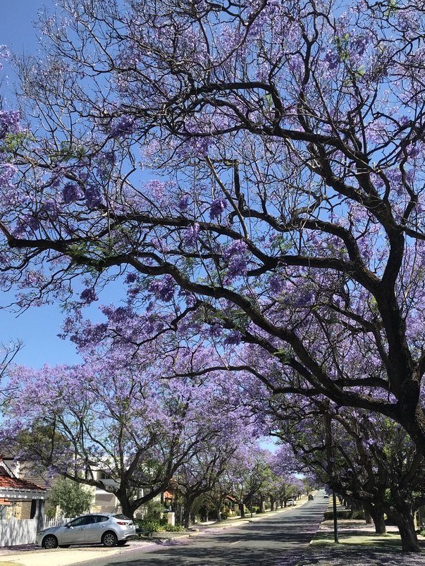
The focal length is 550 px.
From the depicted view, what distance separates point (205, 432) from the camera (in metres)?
27.3

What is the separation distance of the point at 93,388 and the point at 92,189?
64.1 feet

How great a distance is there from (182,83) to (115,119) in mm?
1051

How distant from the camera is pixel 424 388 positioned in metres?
14.0

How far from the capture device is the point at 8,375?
65.7ft

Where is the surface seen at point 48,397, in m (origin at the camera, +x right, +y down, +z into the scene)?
(-7.55, 5.31, 24.87)

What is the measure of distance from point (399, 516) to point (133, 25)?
1619 cm

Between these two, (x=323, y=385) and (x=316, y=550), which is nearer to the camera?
(x=323, y=385)

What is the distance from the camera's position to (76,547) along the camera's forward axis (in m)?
21.7

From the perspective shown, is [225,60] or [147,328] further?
[147,328]

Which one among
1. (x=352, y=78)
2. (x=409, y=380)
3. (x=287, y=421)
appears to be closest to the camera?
(x=409, y=380)

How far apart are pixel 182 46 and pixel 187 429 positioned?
72.5 feet

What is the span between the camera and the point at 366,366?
14587mm

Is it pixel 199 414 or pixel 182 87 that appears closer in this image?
pixel 182 87

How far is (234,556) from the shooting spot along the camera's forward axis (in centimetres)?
1743

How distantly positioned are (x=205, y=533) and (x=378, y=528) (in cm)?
1085

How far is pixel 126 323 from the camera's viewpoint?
35.3ft

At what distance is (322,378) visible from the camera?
282 inches

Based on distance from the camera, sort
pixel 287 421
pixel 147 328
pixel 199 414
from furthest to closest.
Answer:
pixel 199 414 > pixel 287 421 > pixel 147 328

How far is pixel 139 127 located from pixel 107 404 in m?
20.2

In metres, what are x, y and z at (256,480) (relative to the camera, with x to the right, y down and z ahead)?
(4.89, 22.09, 59.98)

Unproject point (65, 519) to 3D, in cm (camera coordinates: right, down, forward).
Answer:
(-825, 1322, 2981)

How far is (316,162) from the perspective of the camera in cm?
772
